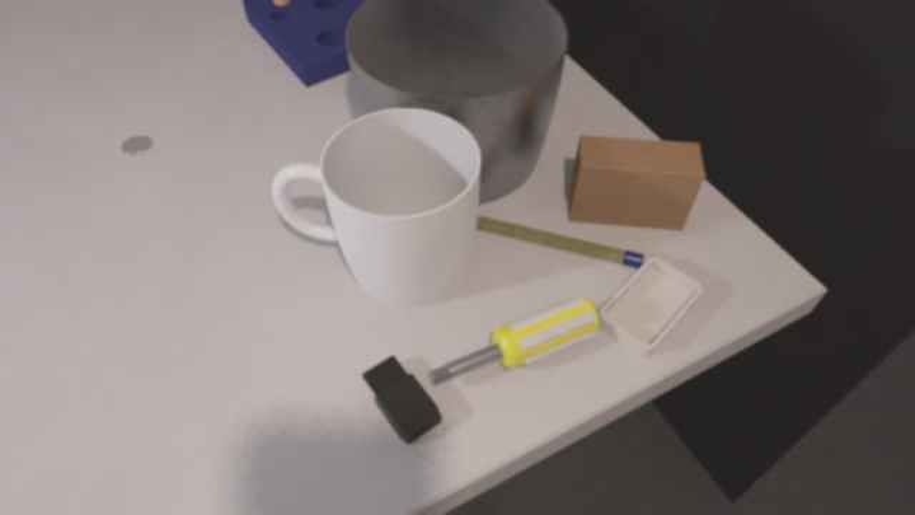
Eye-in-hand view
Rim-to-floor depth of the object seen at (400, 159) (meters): 0.090
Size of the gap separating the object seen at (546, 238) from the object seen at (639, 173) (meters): 0.019
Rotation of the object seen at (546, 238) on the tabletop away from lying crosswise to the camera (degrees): 18
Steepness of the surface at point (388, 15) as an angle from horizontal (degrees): 88
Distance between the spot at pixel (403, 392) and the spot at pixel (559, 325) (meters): 0.098
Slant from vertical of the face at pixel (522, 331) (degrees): 83
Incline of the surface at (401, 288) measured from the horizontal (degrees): 83
